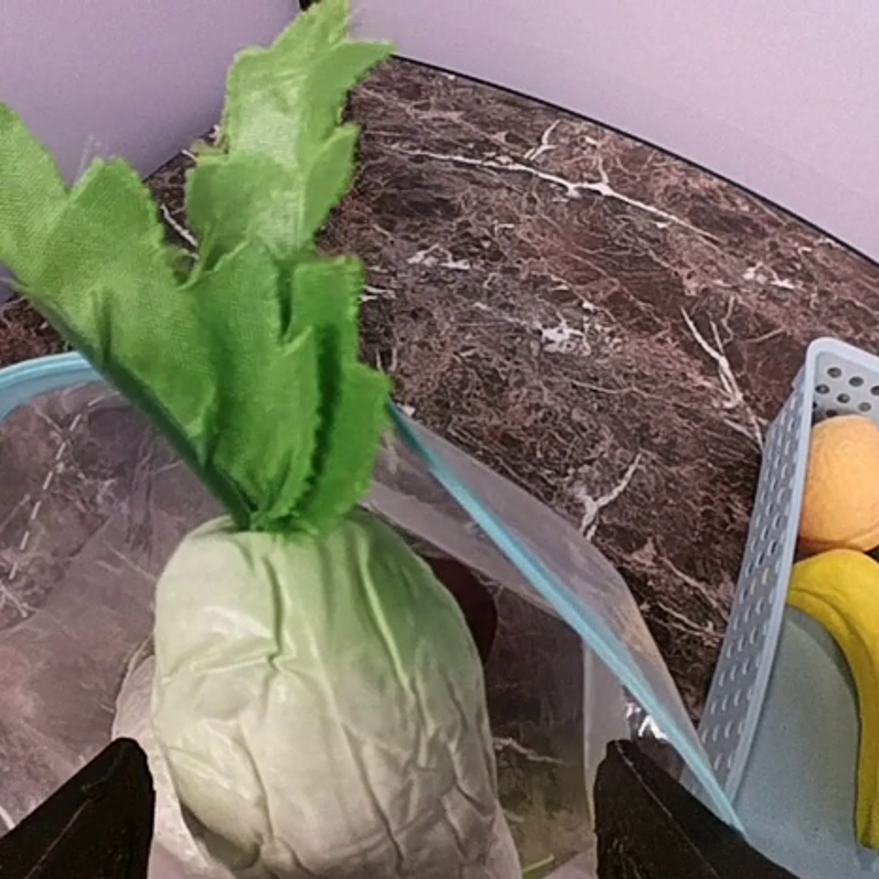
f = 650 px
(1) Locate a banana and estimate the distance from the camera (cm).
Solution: (870, 669), 23.9 cm
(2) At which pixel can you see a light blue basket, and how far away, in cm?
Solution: (767, 546), 27.2 cm
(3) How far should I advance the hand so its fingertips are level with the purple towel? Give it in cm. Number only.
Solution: not in this picture
